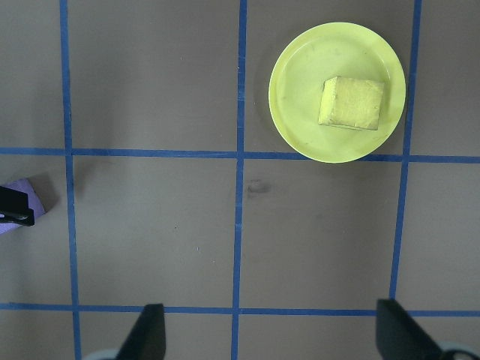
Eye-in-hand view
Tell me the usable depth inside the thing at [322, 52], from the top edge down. 1.5 cm
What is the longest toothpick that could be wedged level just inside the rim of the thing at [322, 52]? 17.2 cm
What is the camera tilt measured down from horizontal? 81 deg
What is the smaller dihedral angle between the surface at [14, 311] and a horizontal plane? 0 deg
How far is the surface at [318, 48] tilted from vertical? 87 deg
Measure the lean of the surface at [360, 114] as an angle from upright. 88 deg
